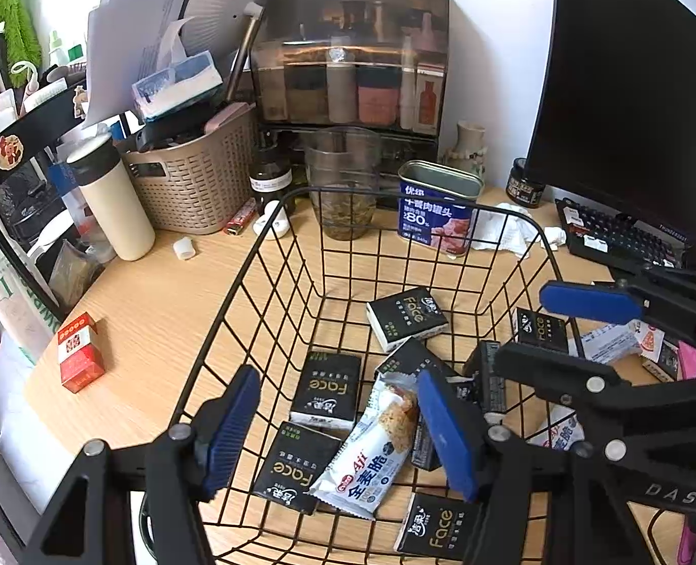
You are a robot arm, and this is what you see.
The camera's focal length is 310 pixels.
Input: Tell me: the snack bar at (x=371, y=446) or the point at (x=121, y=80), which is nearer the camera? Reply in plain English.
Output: The nearer to the camera, of the snack bar at (x=371, y=446) and the point at (x=121, y=80), is the snack bar at (x=371, y=446).
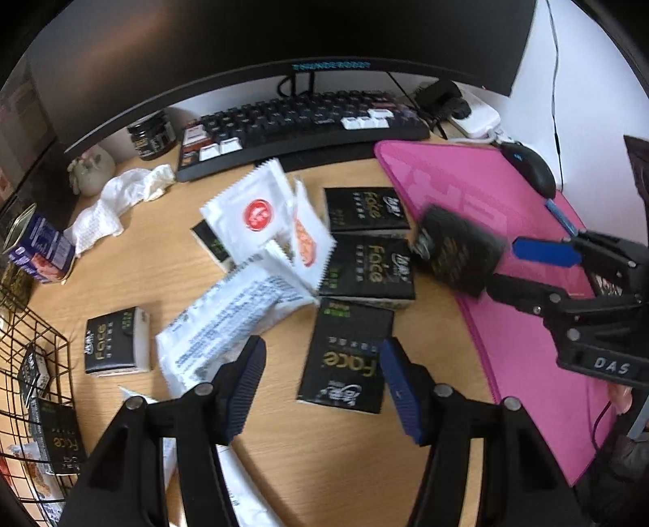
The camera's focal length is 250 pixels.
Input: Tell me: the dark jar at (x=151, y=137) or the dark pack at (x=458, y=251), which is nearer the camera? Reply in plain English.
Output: The nearer to the camera, of the dark jar at (x=151, y=137) and the dark pack at (x=458, y=251), is the dark pack.
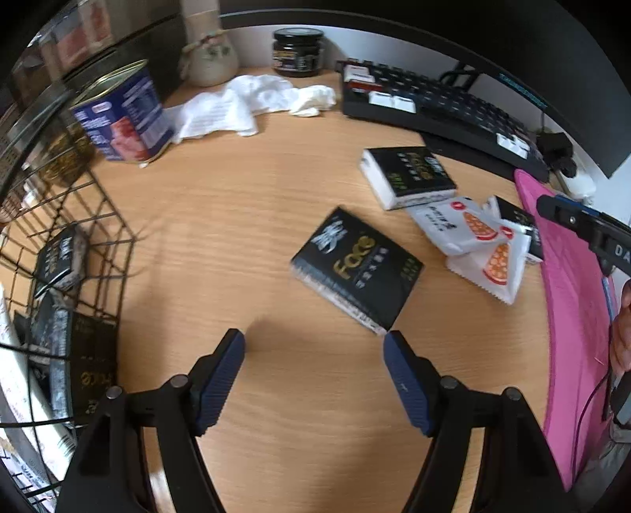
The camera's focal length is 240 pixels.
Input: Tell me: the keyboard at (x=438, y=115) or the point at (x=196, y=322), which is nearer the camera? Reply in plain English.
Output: The nearer to the camera, of the keyboard at (x=438, y=115) and the point at (x=196, y=322), is the point at (x=196, y=322).
